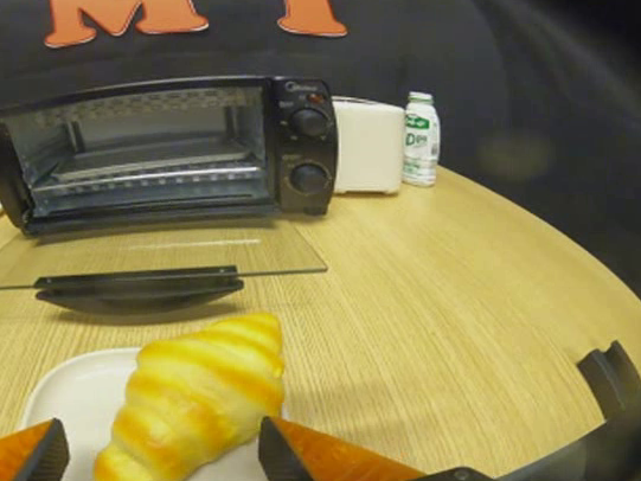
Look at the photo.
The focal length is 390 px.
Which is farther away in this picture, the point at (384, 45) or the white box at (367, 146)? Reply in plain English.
I think the point at (384, 45).
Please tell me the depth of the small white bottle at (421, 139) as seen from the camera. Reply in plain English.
Depth: 23.3 inches.
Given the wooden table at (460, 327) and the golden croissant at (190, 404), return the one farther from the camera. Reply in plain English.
the wooden table
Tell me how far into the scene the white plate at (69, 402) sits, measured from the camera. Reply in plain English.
Somewhere near 6.7 inches.
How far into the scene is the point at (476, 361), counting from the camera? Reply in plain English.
Its depth is about 10.4 inches.
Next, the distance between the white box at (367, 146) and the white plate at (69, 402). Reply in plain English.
Roughly 18.4 inches in a straight line.
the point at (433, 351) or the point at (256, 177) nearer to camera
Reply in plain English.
The point at (433, 351), I think.
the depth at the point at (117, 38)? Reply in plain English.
That's 26.7 inches.
